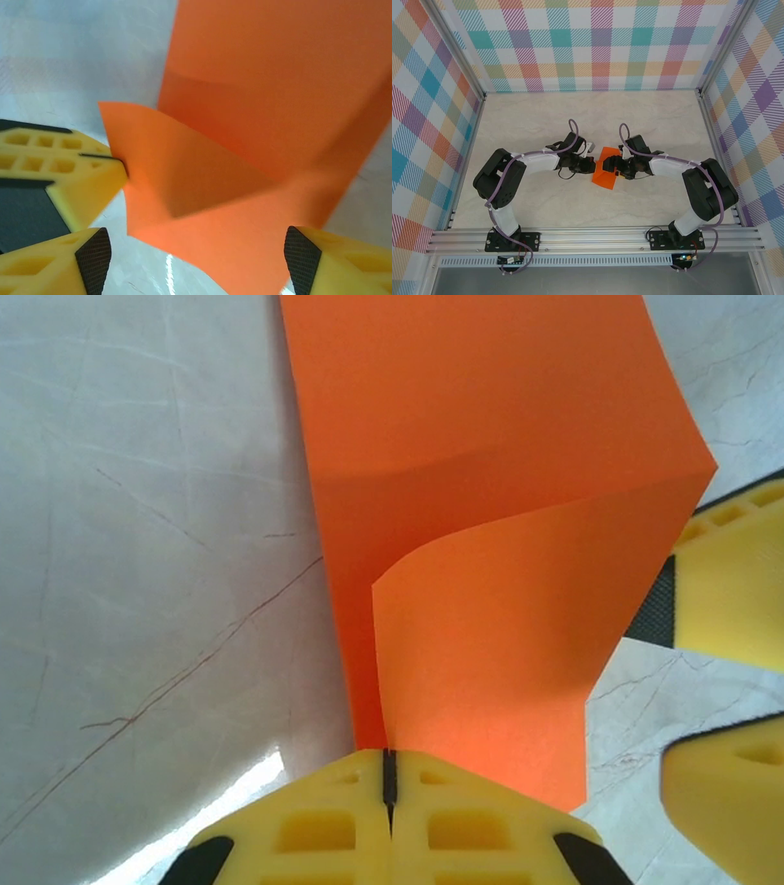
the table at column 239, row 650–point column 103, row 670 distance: 2.4 cm
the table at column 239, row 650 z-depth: 10.2 cm
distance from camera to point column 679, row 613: 14.4 cm
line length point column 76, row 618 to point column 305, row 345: 6.8 cm
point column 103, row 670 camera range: 8.8 cm
